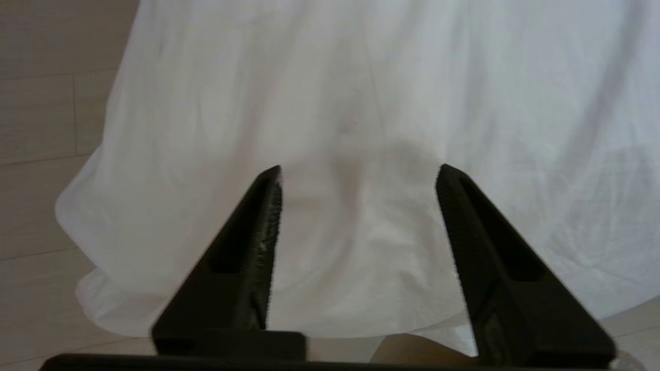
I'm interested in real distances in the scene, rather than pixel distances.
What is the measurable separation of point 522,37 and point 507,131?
43mm

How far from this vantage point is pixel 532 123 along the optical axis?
0.550 feet

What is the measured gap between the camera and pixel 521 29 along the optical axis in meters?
0.156

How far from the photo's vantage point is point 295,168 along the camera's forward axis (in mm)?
174

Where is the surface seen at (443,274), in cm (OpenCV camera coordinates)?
(7.0, 5.3, 20.8)

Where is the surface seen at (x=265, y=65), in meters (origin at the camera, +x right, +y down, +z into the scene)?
(-0.031, -0.058, 0.158)

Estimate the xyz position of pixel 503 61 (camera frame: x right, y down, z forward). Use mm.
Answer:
(81, -60, 157)

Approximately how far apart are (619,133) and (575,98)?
1.41 inches

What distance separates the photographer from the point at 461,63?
155 mm

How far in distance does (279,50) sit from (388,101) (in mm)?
55

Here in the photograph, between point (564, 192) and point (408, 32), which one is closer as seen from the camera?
point (408, 32)

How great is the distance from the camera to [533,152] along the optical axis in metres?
0.172

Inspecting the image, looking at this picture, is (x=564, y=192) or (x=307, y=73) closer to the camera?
(x=307, y=73)

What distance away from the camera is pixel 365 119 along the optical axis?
0.158 meters

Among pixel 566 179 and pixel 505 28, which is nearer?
pixel 505 28

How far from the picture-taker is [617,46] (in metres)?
0.161

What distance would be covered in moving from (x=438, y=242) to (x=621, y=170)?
0.350 ft

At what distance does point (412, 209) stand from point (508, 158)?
55mm

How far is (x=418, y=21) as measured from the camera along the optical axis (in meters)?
0.146

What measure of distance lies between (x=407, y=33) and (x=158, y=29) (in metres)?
0.129

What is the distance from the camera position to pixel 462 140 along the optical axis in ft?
0.542
